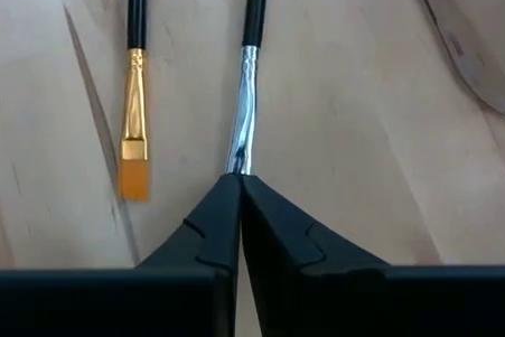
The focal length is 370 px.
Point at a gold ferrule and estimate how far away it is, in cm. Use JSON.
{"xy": [136, 111], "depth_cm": 10.9}
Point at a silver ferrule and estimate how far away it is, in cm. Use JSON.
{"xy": [244, 124], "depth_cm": 11.1}
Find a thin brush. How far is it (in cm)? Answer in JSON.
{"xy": [136, 146], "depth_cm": 10.7}
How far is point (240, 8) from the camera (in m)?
0.121
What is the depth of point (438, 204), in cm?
11.3
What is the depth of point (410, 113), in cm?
11.8
